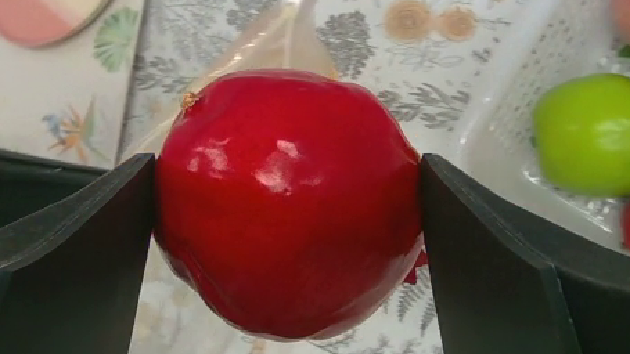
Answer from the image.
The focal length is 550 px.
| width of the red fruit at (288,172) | 63 mm |
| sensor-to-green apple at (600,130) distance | 322 mm |
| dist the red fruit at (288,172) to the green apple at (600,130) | 275 mm |
